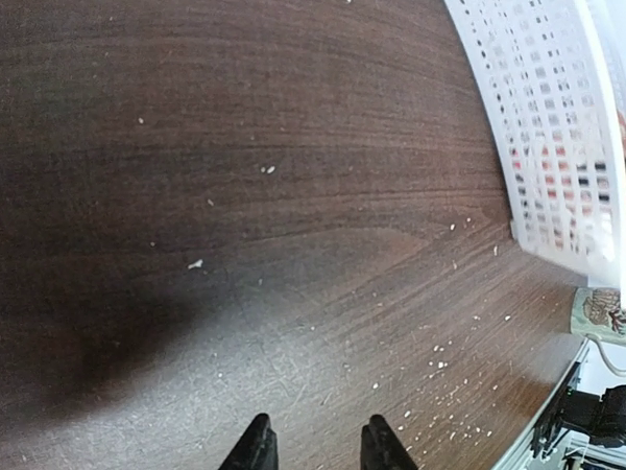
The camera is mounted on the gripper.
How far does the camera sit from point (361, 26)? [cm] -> 16.9 centimetres
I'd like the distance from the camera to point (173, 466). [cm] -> 11.4 centimetres
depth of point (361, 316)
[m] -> 0.170 metres
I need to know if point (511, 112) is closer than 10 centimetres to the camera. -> No
